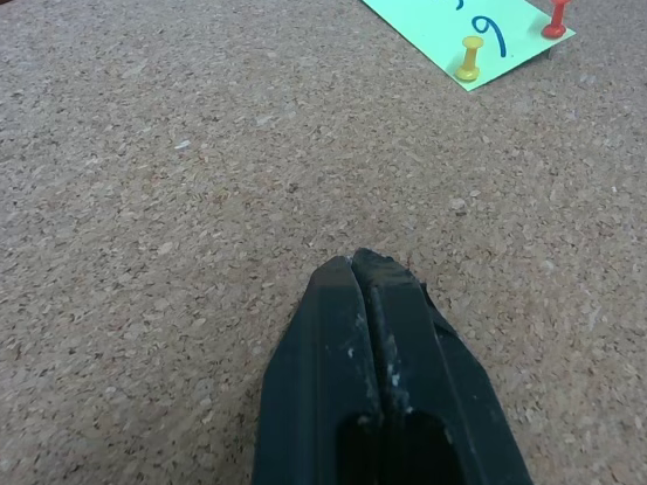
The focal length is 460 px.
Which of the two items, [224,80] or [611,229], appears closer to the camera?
[611,229]

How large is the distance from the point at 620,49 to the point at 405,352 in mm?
180

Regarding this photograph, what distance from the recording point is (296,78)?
5.93 inches

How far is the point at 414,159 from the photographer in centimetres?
13.1

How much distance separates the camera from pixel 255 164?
0.411 ft

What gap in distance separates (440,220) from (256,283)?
0.050m

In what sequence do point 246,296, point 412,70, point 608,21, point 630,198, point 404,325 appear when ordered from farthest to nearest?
point 608,21 > point 412,70 > point 630,198 > point 246,296 > point 404,325

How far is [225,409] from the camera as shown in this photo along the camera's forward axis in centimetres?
8.6

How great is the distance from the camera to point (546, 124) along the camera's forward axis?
14.6 centimetres

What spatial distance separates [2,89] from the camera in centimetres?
13.7

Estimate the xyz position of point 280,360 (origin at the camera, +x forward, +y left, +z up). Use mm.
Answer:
(72, 7, -19)

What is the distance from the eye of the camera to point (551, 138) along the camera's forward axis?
5.59 inches

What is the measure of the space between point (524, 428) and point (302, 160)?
0.272ft

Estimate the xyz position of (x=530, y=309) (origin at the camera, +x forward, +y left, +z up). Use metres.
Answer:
(0.104, -0.047, -0.015)

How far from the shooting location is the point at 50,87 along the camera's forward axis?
5.49 inches

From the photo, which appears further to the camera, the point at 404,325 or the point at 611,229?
the point at 611,229

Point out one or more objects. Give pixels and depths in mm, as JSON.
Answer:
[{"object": "red pushpin", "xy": [557, 18], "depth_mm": 165}, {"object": "yellow pushpin", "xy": [469, 60], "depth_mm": 153}]
